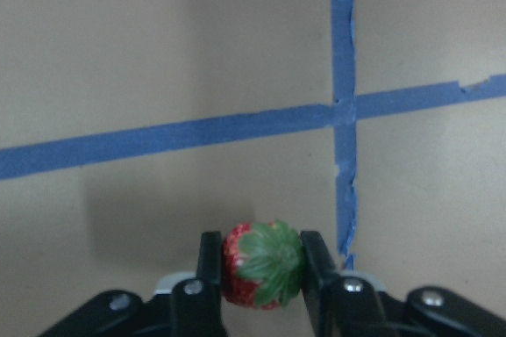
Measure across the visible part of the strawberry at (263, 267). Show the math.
True size ~ 2.7 cm
Endpoints: (262, 224), (264, 308)
Size in pixels = sqrt((264 - 262)**2 + (308 - 224)**2) = 84 px
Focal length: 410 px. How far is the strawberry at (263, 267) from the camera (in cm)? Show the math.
Distance = focal length * true size / size in pixels = 410 * 2.7 / 84 = 13.2 cm
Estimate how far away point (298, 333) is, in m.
0.182
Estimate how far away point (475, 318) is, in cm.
9.9
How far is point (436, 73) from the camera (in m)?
0.170
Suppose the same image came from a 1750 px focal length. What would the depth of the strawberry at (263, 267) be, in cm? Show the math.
Distance = focal length * true size / size in pixels = 1750 * 2.7 / 84 = 56.2 cm
